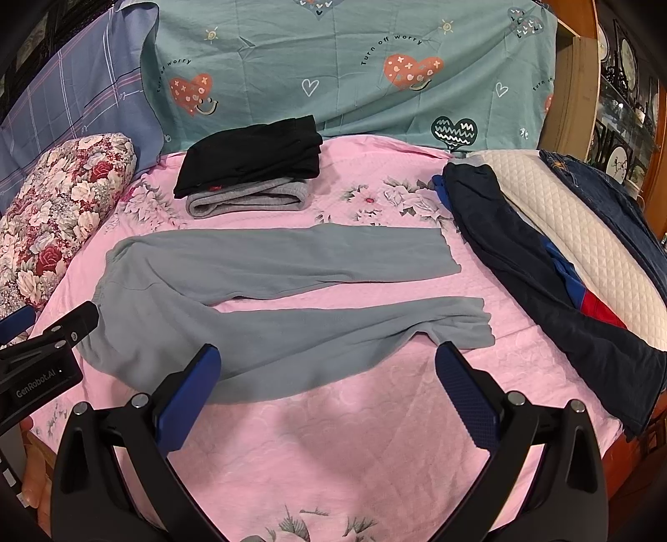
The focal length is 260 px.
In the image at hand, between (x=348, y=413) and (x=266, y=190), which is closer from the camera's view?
(x=348, y=413)

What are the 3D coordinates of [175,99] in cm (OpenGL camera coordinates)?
(-44.0, 49.1, -50.2)

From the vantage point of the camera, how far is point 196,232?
1.298ft

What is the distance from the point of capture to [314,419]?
203 mm

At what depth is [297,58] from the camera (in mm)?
454

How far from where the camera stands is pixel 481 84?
1.530ft

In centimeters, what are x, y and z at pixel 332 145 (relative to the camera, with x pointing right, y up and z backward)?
(0.4, 29.7, -54.9)

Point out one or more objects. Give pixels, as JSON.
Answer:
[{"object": "white quilted pillow", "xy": [584, 249]}]

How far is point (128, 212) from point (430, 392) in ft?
2.23

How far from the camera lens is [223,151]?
1.291 feet

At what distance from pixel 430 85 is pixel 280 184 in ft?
1.58

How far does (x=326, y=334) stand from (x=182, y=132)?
0.75m

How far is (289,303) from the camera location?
0.31m

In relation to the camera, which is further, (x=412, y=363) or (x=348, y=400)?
(x=412, y=363)

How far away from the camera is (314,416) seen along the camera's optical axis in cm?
20.4

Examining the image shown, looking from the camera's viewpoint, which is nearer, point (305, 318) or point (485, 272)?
point (305, 318)

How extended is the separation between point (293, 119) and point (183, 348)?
426 millimetres

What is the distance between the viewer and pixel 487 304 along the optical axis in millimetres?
303
